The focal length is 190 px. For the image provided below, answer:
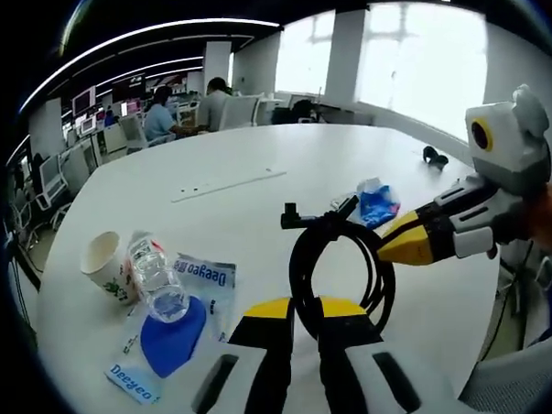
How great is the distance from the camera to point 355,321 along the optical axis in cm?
6.9

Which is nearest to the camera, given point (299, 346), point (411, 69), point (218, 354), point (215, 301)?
point (218, 354)

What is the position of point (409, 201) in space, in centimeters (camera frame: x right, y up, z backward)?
(34.1, 1.7, -41.3)

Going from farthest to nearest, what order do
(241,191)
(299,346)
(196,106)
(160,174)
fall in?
(196,106) → (160,174) → (241,191) → (299,346)

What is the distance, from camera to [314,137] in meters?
0.833

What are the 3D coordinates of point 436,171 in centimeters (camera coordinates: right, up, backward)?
(71.6, 17.3, -64.7)

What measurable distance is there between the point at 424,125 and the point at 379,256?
2366 millimetres

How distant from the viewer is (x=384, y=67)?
175.6 cm

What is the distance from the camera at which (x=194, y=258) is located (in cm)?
24.2

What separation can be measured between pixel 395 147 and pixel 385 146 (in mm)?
88

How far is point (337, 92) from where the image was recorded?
8.301ft

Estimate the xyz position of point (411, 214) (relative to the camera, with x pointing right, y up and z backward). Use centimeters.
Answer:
(11.9, -0.6, -14.1)

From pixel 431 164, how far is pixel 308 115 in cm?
197.1

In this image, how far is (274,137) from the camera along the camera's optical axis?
794mm

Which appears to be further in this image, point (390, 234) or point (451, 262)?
point (451, 262)

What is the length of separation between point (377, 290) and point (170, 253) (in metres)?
0.287

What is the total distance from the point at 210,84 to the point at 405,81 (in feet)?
7.405

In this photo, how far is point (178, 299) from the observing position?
17.1cm

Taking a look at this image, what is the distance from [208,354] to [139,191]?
517mm

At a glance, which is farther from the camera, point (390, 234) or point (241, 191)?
point (241, 191)

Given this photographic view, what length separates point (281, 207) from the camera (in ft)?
1.232

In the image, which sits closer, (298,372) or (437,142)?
(298,372)

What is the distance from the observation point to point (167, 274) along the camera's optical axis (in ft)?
0.568
